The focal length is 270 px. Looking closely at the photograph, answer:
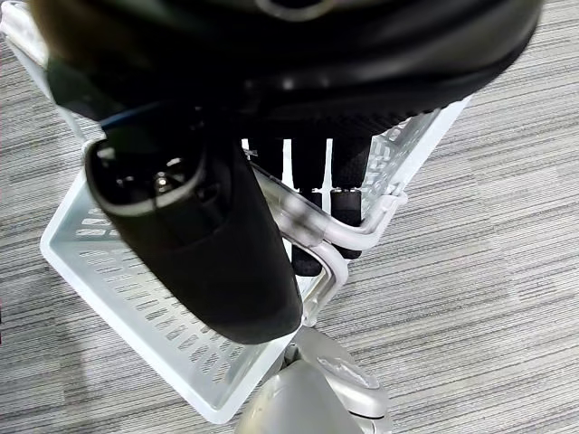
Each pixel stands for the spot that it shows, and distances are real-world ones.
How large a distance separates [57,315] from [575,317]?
1.078 m

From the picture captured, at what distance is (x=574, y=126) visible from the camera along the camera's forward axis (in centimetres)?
60.4

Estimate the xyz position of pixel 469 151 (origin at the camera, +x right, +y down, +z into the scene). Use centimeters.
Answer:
(40.1, -16.4, 60.7)

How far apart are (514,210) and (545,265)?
0.128 meters

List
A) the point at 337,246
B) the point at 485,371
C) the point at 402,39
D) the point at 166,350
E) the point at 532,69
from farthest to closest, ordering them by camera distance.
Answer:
the point at 532,69 > the point at 485,371 > the point at 166,350 > the point at 337,246 > the point at 402,39

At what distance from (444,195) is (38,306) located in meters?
0.912

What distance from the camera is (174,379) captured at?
0.228 m

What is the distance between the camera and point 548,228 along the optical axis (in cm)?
57.3

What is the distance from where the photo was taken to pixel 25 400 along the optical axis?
555mm

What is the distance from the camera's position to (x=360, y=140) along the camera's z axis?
0.290ft

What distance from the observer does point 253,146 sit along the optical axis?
96 mm

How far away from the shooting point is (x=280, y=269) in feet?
0.208

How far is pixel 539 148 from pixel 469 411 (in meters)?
0.575

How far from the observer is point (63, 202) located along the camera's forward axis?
0.260 metres

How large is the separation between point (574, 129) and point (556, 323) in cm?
43.0

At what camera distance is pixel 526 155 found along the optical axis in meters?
0.600

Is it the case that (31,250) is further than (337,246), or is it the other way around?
(31,250)

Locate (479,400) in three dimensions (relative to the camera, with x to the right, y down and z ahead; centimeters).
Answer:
(37.1, 34.1, 52.7)

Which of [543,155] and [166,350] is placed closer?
[166,350]

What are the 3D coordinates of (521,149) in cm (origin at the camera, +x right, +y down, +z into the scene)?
(51.6, -16.7, 60.2)

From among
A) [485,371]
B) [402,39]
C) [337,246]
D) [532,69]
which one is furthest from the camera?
[532,69]

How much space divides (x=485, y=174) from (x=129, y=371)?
2.834ft

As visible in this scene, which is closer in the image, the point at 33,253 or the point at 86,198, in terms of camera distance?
the point at 86,198
